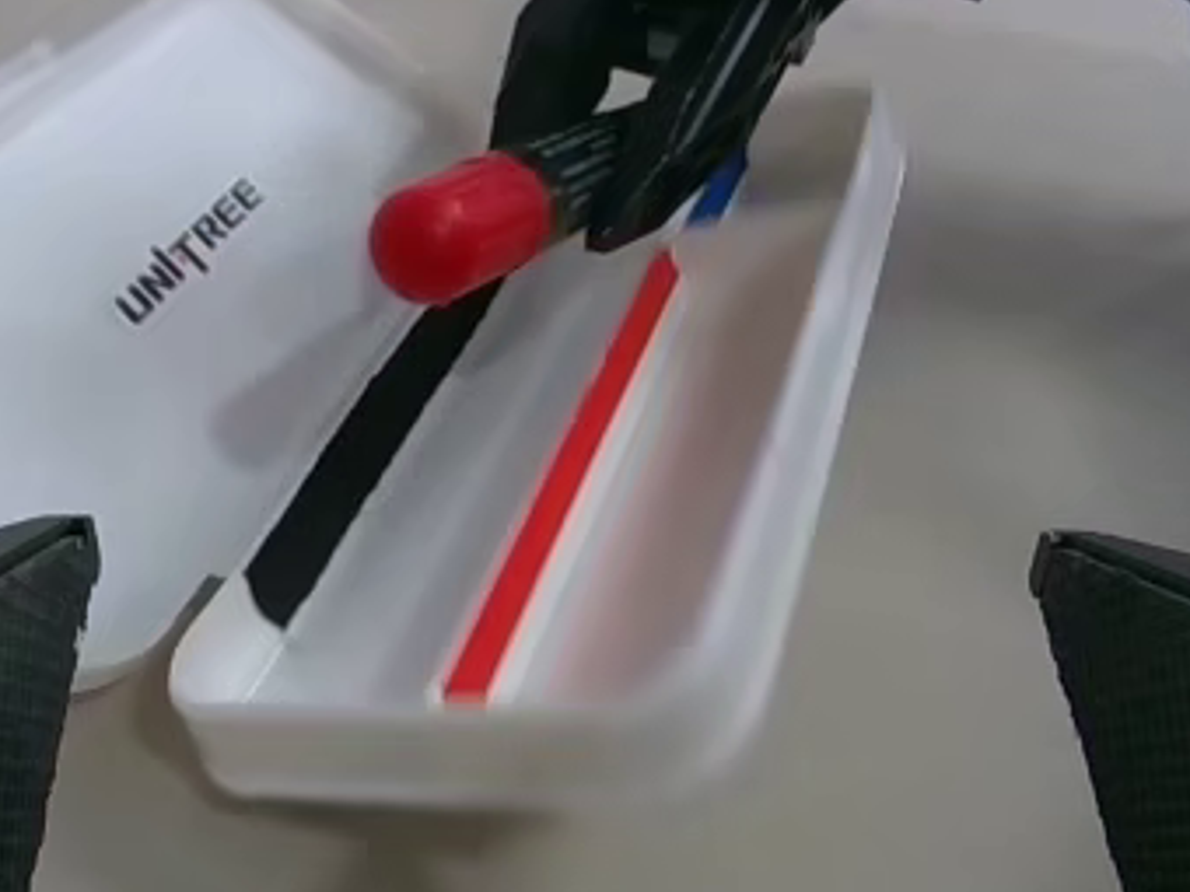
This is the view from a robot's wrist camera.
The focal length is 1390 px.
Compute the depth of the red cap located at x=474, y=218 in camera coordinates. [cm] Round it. 20 centimetres
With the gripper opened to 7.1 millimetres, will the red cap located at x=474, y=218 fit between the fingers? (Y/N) N
